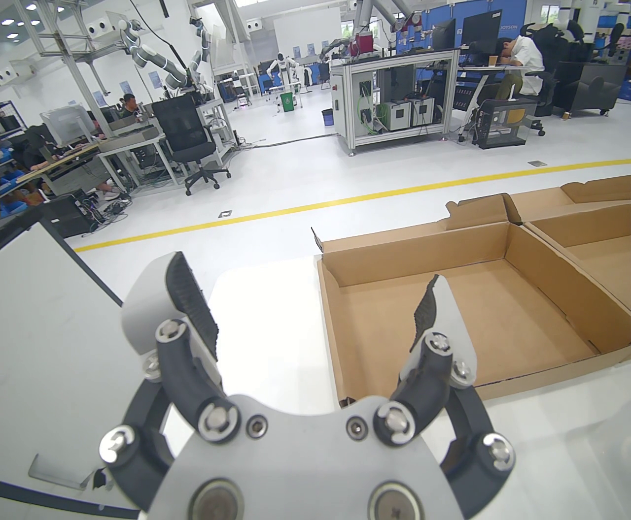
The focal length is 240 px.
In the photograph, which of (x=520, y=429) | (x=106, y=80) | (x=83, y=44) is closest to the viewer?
(x=520, y=429)

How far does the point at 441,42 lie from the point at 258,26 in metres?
4.505

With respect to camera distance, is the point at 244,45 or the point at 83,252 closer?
the point at 83,252

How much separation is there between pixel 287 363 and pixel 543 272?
38.8 centimetres

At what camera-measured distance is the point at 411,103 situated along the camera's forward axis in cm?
262.4

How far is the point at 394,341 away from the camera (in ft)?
1.019

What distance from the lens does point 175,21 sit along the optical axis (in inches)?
131.07

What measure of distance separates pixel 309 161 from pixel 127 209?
2.352 metres

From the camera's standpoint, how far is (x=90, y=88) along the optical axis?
3.113 metres

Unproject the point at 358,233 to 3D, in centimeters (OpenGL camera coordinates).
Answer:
(37.2, 22.1, -172.1)

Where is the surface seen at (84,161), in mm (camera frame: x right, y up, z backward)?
(-2879, 1316, -2835)

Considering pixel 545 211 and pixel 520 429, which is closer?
pixel 520 429

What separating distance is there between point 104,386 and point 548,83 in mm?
4600

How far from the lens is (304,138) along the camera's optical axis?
12.028 ft

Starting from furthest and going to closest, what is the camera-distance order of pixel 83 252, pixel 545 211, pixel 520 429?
pixel 83 252, pixel 545 211, pixel 520 429

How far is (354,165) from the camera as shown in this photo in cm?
262.0

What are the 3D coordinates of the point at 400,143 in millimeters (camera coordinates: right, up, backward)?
(1166, 1515, -2912)

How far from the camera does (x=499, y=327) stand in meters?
0.298

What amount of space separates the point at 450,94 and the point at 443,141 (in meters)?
0.499

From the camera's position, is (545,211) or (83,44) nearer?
(545,211)

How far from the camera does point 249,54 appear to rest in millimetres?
5365

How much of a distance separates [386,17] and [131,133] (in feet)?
11.687

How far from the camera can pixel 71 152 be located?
109.11 inches
